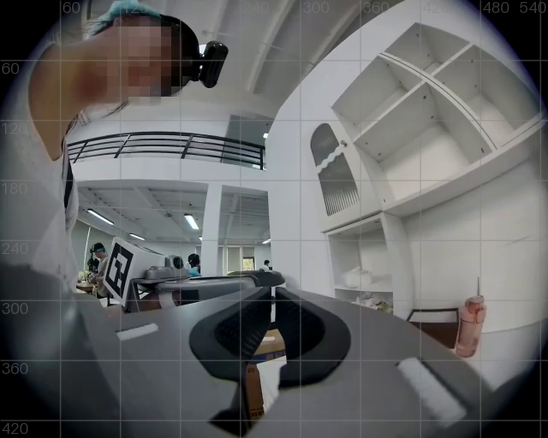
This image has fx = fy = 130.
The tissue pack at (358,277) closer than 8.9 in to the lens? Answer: no
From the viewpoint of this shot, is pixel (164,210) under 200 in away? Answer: yes
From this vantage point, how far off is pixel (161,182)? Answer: Around 63 in.
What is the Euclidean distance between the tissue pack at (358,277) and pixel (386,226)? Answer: My estimate is 8 in.
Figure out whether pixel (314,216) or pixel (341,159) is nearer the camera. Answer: The closer one is pixel (341,159).
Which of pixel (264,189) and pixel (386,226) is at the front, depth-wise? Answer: Pixel (386,226) is closest.
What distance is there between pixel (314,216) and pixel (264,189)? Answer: Close to 52 in.
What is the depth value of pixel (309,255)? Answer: It's about 42 in away.
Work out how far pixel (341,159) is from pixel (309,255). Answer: ~32 in
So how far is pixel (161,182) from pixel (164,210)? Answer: It comes to 52 in.
